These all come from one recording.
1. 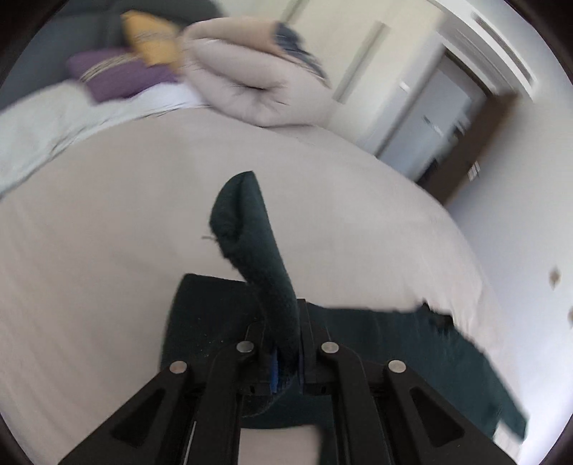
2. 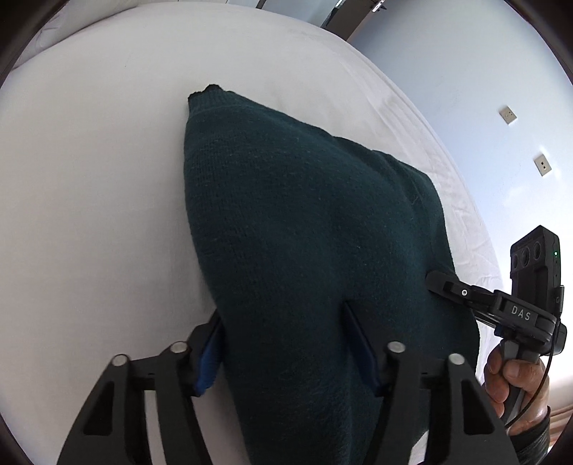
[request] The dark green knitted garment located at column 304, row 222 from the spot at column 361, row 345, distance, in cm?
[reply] 6.4 cm.
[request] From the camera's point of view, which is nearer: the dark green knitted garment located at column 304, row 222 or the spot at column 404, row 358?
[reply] The spot at column 404, row 358.
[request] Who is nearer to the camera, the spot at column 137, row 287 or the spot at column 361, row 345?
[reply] The spot at column 361, row 345.
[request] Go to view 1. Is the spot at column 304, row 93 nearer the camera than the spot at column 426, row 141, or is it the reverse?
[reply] The spot at column 304, row 93.
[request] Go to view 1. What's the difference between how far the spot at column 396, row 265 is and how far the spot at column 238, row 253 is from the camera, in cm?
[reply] 35.6 cm.
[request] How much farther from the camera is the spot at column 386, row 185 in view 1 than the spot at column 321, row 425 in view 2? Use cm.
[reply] 73.5 cm.
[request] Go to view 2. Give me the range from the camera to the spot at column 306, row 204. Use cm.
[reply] 11.2 cm.
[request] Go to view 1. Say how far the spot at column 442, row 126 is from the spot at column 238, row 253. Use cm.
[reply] 375.8 cm.
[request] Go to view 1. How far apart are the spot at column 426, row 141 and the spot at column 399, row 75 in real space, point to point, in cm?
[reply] 154.8 cm.
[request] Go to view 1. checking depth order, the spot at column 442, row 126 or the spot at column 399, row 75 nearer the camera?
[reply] The spot at column 399, row 75.
